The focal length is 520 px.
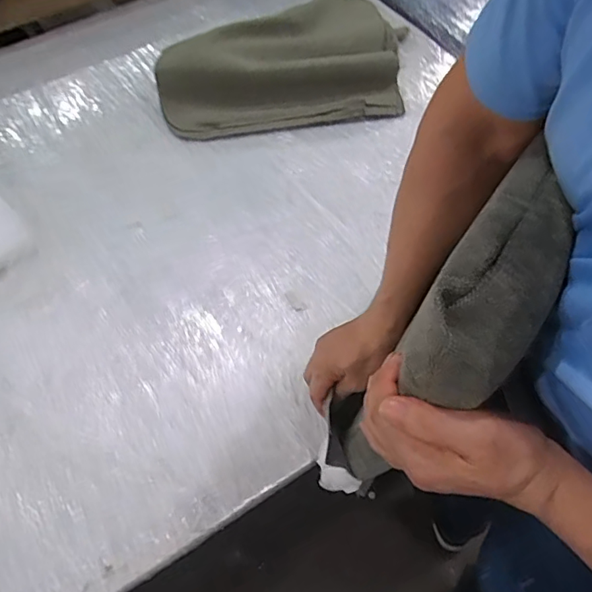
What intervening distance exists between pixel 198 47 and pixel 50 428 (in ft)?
2.433

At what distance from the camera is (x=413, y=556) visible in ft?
3.764

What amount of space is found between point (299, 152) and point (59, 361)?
54.9 cm

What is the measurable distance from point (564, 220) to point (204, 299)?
1.931 ft

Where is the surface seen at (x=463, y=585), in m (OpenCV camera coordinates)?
(0.362, 0.624, 1.101)

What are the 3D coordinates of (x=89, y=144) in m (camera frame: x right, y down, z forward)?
(-0.400, -0.295, 1.014)

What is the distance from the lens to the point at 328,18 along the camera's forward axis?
3.623 ft

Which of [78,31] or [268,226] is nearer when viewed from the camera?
[268,226]

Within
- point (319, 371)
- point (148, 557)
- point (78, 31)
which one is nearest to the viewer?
point (319, 371)

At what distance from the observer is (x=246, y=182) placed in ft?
3.108

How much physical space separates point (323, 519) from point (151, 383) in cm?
65.2

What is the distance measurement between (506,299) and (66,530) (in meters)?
0.613

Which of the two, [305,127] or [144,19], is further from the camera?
[144,19]

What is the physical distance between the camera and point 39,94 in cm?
112.4

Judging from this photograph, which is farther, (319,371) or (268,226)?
(268,226)

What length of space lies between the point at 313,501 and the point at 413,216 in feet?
3.016

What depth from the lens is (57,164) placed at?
3.261ft

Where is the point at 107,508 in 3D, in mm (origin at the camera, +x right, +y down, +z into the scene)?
(-238, 270, 664)

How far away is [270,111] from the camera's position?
3.327ft

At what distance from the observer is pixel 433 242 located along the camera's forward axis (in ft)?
1.547

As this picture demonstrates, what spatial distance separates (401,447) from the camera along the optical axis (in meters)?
0.352

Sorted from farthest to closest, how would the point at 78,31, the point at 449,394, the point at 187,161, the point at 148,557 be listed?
the point at 78,31 → the point at 187,161 → the point at 148,557 → the point at 449,394

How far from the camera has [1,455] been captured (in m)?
0.712
